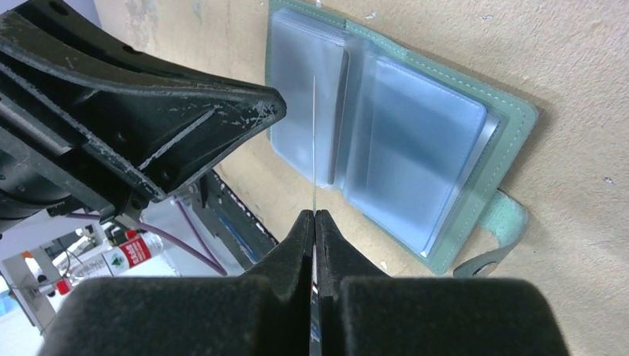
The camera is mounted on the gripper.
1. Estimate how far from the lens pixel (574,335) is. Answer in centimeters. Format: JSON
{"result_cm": 14.5}
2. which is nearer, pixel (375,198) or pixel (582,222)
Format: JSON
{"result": "pixel (582,222)"}
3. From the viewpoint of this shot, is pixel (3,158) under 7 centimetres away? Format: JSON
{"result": false}
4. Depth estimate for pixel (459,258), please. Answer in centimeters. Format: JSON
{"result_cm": 17.7}
